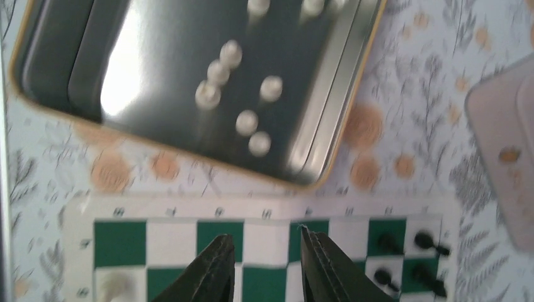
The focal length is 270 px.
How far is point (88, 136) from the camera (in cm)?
19.4
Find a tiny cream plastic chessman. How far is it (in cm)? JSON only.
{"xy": [247, 119], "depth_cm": 20.5}
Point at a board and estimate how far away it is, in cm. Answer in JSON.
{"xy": [134, 236], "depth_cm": 20.3}
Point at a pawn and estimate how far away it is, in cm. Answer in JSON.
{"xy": [423, 240], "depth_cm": 24.5}
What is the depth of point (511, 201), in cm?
24.5
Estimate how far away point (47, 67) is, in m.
0.157
